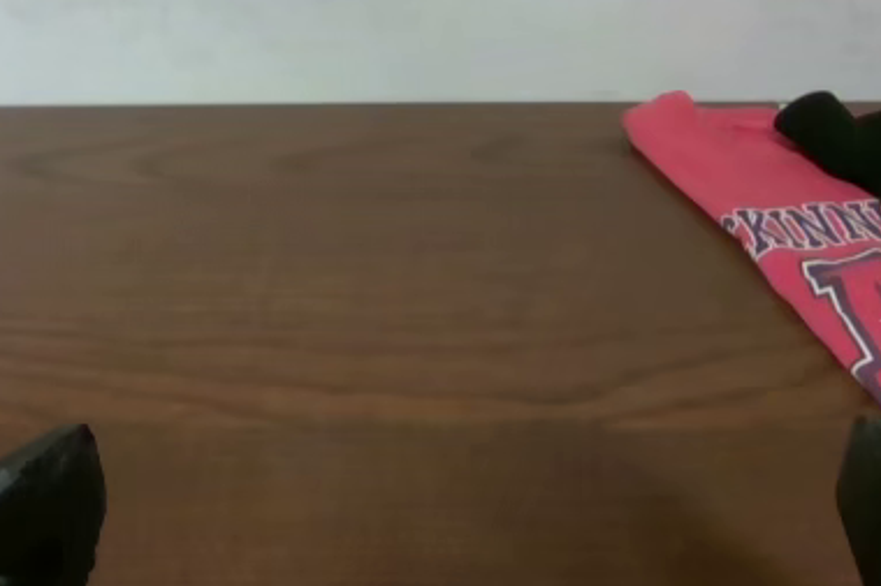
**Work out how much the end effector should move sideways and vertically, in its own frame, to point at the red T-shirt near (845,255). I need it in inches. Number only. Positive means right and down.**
+8.1, +4.8

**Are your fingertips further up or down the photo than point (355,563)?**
up

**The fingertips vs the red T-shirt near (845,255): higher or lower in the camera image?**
lower

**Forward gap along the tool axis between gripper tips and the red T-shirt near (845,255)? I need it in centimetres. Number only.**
28.8

